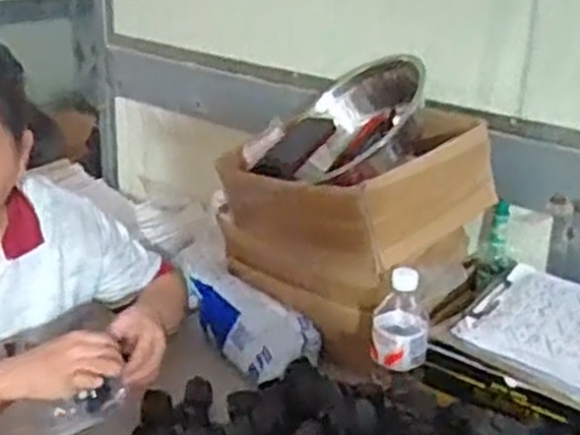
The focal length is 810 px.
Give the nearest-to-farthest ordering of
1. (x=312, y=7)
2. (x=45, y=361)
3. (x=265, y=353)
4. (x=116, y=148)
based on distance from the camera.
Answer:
(x=45, y=361) < (x=265, y=353) < (x=312, y=7) < (x=116, y=148)

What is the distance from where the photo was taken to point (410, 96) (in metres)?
1.158

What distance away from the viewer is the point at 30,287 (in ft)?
3.855

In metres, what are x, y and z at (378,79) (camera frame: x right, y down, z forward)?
(0.131, -0.204, 1.194)

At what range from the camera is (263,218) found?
1.162 metres

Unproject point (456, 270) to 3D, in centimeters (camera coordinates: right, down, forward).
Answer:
(24.7, 7.9, 119.5)

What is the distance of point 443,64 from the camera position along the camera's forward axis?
1.313 meters

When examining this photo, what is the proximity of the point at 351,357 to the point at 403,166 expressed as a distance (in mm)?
287

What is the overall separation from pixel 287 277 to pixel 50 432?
1.273 ft

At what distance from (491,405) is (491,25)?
1.888 ft

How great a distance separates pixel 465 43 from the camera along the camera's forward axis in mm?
1277

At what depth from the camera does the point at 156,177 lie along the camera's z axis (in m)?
1.781

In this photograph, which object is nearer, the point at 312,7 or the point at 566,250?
the point at 566,250

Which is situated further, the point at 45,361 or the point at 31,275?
the point at 31,275

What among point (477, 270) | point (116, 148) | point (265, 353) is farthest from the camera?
point (116, 148)

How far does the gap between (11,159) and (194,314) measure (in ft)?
1.424

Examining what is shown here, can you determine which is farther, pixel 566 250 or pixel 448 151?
pixel 566 250

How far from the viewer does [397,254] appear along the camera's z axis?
1144mm

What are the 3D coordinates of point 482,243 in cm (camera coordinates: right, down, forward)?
(30.1, 4.0, 125.6)

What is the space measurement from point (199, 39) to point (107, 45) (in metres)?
0.254

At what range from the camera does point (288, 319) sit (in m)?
1.183

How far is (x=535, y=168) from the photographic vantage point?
1.202 meters

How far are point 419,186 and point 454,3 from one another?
1.151 feet
